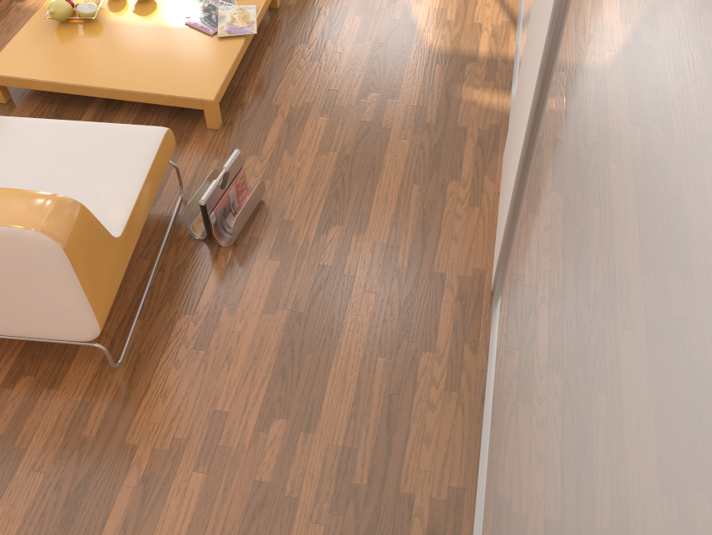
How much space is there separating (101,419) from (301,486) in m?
0.63

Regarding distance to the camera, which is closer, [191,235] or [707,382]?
[707,382]

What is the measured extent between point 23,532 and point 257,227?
1.22 m

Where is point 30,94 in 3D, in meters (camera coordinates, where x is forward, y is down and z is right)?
(3.18, -0.75, -1.42)

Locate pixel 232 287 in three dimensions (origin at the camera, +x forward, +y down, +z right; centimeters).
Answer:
(248, 7, -42)

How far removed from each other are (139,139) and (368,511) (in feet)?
4.58

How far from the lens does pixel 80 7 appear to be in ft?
10.6

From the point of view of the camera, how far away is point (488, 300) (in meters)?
2.44

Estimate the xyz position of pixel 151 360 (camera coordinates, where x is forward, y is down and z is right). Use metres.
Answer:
(2.29, 0.29, -0.64)

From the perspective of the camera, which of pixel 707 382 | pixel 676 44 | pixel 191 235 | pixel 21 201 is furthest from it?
pixel 191 235

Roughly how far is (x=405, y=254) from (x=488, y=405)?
2.18 feet

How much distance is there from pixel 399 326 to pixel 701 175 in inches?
73.7

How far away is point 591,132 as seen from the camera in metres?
1.02

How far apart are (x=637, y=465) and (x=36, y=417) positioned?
1.99 meters

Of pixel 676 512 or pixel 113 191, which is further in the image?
pixel 113 191

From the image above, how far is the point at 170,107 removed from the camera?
10.2 ft

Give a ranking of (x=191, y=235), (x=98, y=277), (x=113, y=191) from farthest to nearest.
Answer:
(x=191, y=235)
(x=113, y=191)
(x=98, y=277)

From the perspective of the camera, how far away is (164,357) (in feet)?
7.55

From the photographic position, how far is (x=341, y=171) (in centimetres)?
285

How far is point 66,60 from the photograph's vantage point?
3.08m

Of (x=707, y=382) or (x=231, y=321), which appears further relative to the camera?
(x=231, y=321)

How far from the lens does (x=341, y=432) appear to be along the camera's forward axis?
83.9 inches

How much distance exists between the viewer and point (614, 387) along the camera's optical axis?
0.69 meters
